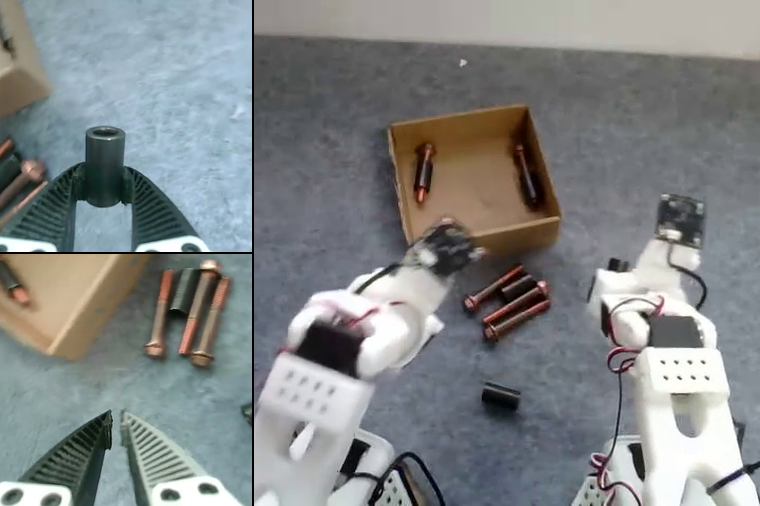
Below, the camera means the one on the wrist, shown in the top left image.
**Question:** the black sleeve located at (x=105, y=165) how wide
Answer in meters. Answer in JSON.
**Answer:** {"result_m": 0.019}

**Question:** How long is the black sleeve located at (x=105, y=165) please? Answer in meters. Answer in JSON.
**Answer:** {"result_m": 0.039}

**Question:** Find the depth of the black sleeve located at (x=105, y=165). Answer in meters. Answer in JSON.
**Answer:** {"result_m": 0.110}

